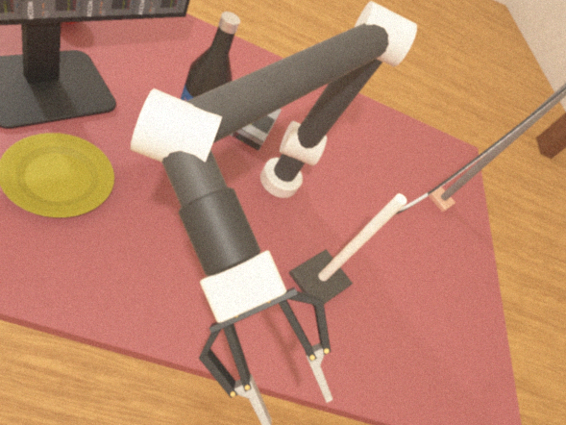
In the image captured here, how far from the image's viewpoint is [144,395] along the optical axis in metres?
1.548

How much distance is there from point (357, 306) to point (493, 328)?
0.336 m

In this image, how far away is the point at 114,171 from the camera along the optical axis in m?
0.866

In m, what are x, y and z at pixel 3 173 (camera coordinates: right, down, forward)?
(-0.448, -0.062, 0.768)

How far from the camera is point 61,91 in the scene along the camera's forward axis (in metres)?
0.907

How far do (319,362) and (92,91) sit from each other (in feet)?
2.411

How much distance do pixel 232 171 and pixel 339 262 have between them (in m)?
0.301

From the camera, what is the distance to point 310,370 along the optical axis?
0.799 meters

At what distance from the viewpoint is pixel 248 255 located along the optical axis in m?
0.448

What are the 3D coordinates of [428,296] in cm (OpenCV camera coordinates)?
(30.7, 17.8, 99.4)

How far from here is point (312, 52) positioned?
1.840ft

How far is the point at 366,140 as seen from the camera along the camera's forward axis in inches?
47.42

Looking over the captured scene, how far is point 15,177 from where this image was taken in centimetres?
77.7

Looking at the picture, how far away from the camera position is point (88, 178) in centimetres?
83.4

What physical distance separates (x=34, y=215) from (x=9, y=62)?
1.098 feet

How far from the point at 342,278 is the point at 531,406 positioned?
1.766 metres

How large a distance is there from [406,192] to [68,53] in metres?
0.808

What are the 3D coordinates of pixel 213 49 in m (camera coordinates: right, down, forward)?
(-0.113, -0.266, 0.777)
